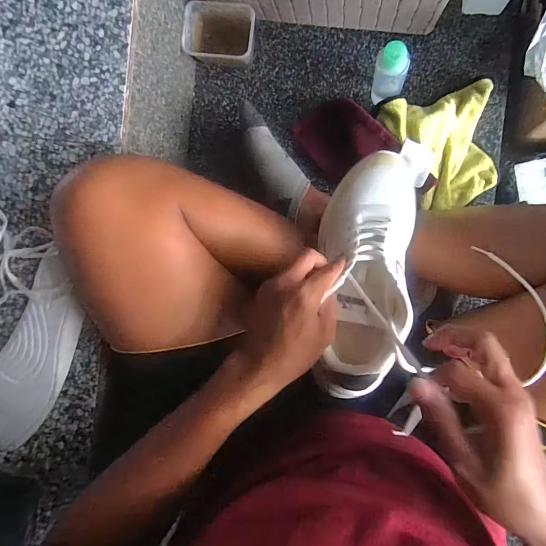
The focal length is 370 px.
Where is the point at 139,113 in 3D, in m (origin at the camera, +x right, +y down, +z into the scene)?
(-0.165, -0.206, 0.487)

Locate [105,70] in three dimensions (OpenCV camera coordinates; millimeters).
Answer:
(-196, -244, 458)

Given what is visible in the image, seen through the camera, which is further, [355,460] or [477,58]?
[477,58]

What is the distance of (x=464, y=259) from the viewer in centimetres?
46.0

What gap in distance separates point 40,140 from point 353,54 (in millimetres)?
461

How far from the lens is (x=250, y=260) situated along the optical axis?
1.423 feet

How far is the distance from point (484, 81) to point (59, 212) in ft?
1.920

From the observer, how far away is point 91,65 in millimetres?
460

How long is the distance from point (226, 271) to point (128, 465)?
0.668 ft

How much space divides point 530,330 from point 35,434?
60.4 centimetres

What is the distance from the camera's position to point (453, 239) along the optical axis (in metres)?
0.467

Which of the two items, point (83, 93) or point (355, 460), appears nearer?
point (355, 460)

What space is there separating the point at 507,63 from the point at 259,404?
2.033ft

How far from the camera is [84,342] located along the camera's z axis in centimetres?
49.4

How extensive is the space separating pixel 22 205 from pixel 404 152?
1.626ft

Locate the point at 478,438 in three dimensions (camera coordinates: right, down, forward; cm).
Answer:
(14.6, 11.5, 25.5)

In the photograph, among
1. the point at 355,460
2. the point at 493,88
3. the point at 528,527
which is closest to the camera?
the point at 528,527

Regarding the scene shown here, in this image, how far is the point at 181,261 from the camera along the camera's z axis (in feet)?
1.316

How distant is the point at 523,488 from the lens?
0.247m

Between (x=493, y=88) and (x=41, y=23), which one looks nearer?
(x=41, y=23)

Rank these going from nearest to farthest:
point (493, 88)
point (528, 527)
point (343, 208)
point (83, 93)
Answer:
point (528, 527) < point (343, 208) < point (83, 93) < point (493, 88)

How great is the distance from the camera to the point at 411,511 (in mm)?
298

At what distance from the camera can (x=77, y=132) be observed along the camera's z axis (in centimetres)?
47.0
